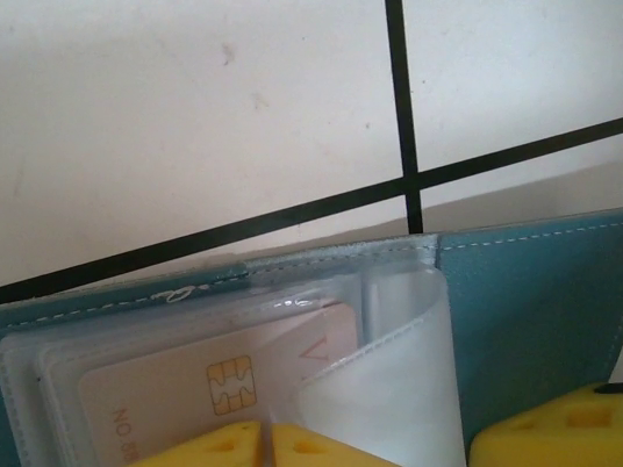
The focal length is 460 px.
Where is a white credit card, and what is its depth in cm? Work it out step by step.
Position in the image: (150, 402)
Edges: (88, 423), (354, 351)
Size in pixels = sqrt((354 - 88)^2 + (423 - 351)^2) = 276 px
Physical size ≈ 5.3 cm
Depth = focal length * physical size / size in pixels = 460 * 5.3 / 276 = 8.8 cm
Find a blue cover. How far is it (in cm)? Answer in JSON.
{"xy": [541, 291], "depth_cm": 11.2}
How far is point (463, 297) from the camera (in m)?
0.107
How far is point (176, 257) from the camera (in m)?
0.090
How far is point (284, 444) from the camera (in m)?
0.078
